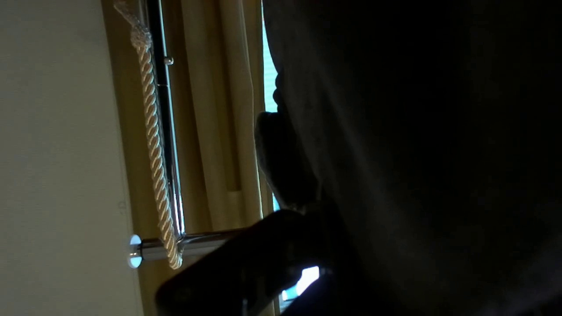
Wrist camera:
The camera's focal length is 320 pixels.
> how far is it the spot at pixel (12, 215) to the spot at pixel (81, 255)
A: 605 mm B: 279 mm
B
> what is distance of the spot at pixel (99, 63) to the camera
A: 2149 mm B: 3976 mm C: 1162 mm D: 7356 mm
C
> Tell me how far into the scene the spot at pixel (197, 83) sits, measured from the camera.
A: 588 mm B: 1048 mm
B
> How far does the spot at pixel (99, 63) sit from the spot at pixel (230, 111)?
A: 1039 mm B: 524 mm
B
